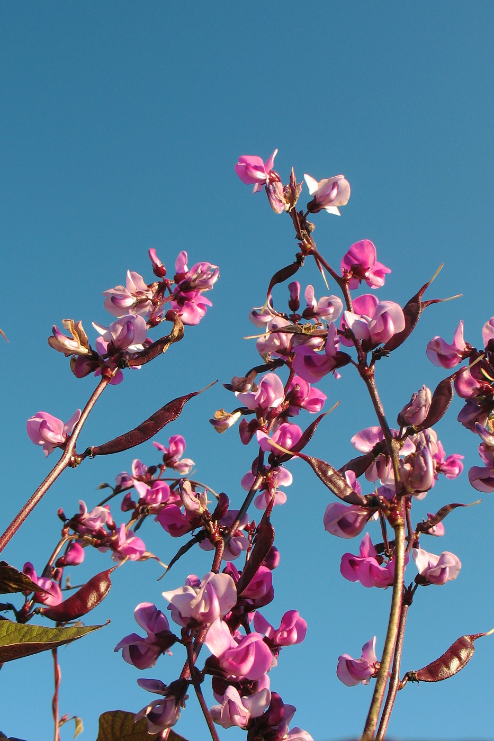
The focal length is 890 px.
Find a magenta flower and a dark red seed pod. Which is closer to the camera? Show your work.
Magenta flower: pixel (203, 599), depth ≈ 28.2 cm
Dark red seed pod: pixel (144, 428), depth ≈ 36.8 cm
Comparison: 28.2 < 36.8
Answer: magenta flower
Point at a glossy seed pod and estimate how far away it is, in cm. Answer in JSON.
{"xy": [81, 598], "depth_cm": 32.6}
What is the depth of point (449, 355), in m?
0.368
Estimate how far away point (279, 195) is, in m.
0.377
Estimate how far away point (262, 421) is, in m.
0.366
